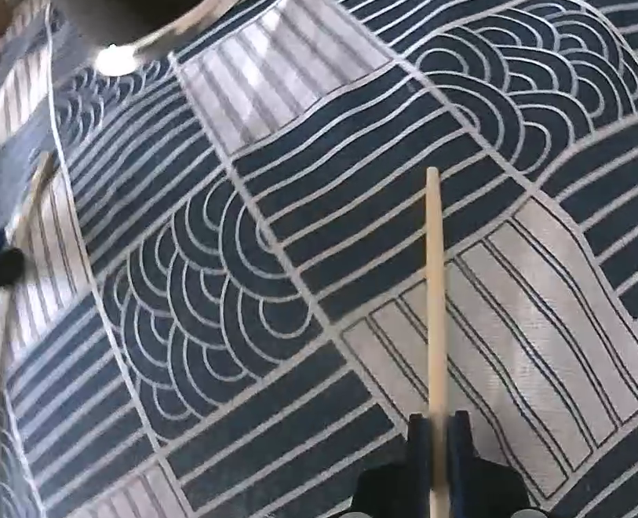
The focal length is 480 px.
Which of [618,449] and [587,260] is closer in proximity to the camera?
[618,449]

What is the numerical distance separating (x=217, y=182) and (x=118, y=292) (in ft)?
0.184

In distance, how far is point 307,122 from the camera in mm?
173

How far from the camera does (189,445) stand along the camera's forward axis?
146 mm

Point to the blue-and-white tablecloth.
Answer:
(627, 166)

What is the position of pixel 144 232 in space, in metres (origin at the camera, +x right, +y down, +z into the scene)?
(-0.069, -0.011, 0.181)

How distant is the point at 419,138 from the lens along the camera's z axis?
0.512 ft

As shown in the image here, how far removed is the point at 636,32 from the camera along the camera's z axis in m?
0.146

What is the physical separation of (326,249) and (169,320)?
6.1cm

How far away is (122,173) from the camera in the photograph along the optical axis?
0.198 metres

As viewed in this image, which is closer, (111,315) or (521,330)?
(521,330)

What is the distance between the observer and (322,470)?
5.09 inches

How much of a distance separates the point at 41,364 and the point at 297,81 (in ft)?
0.516

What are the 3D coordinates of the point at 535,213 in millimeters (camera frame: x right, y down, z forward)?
(64, -15, 134)

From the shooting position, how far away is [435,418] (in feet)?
0.377

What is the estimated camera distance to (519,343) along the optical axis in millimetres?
123

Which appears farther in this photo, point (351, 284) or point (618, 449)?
point (351, 284)

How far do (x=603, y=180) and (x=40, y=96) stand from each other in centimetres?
30.7
